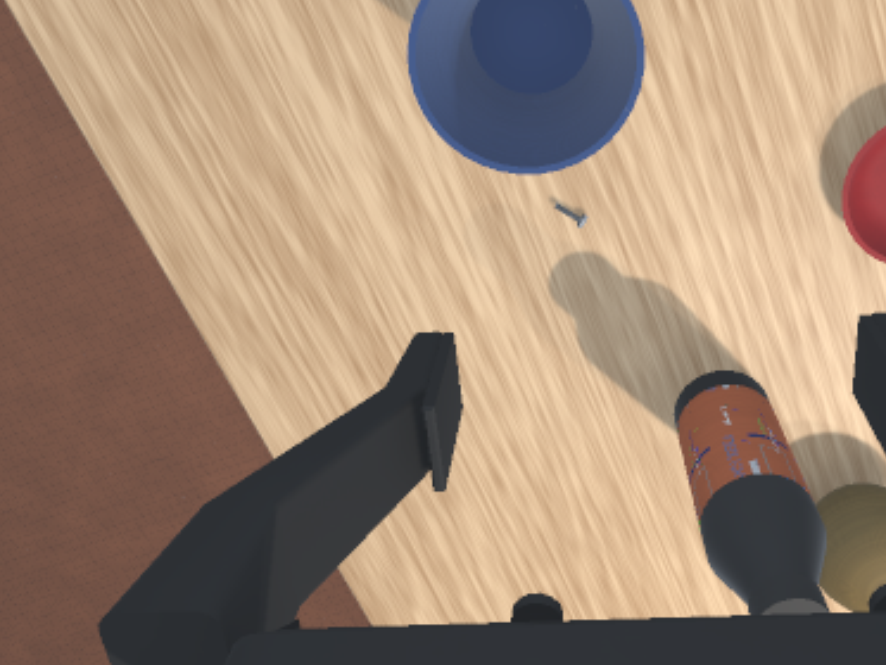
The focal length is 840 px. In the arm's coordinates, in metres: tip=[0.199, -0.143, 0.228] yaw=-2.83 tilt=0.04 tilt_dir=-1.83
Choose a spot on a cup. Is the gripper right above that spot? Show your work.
Cup: pixel (526, 55)
Where the gripper would land: (597, 104)
Offset right in the picture ≈ -0.030 m
Offset up in the picture ≈ 0.015 m
Picture right, in the arm's axes = (cos(yaw), sin(yaw)) = (cos(-2.83), sin(-2.83)) = (-0.952, -0.307)
Picture up, in the arm's axes = (-sin(yaw), cos(yaw)) = (0.307, -0.952)
Move = offset right * picture right + offset up * picture up = -0.030 * (-0.952, -0.307) + 0.015 * (0.307, -0.952) = (0.033, -0.005) m
Goal = tip + move = (0.199, -0.143) + (0.033, -0.005) = (0.232, -0.148) m
Distance to move = sqrt(0.033^2 + (-0.005)^2) = 0.033 m
Lined up (within 0.02 m)? 0.033 >= 0.02, so no
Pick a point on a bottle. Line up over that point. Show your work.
Bottle: pixel (751, 495)
Where the gripper would land: (597, 104)
Offset right in the picture ≈ 0.055 m
Offset up in the picture ≈ -0.161 m
Picture right, in the arm's axes = (cos(yaw), sin(yaw)) = (cos(-2.83), sin(-2.83)) = (-0.952, -0.307)
Picture up, in the arm's axes = (-sin(yaw), cos(yaw)) = (0.307, -0.952)
Move = offset right * picture right + offset up * picture up = 0.055 * (-0.952, -0.307) + (-0.161) * (0.307, -0.952) = (-0.102, 0.136) m
Goal = tip + move = (0.199, -0.143) + (-0.102, 0.136) = (0.097, -0.007) m
Distance to move = sqrt((-0.102)^2 + 0.136^2) = 0.170 m
Lined up to begin with (within 0.02 m)? 0.170 >= 0.02, so no
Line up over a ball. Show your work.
Ball: pixel (872, 545)
Where the gripper would land: (597, 104)
Offset right in the picture ≈ 0.127 m
Offset up in the picture ≈ -0.231 m
Picture right, in the arm's axes = (cos(yaw), sin(yaw)) = (cos(-2.83), sin(-2.83)) = (-0.952, -0.307)
Picture up, in the arm's axes = (-sin(yaw), cos(yaw)) = (0.307, -0.952)
Move = offset right * picture right + offset up * picture up = 0.127 * (-0.952, -0.307) + (-0.231) * (0.307, -0.952) = (-0.192, 0.181) m
Goal = tip + move = (0.199, -0.143) + (-0.192, 0.181) = (0.007, 0.038) m
Distance to move = sqrt((-0.192)^2 + 0.181^2) = 0.264 m
Lined up to begin with (within 0.02 m)? 0.264 >= 0.02, so no
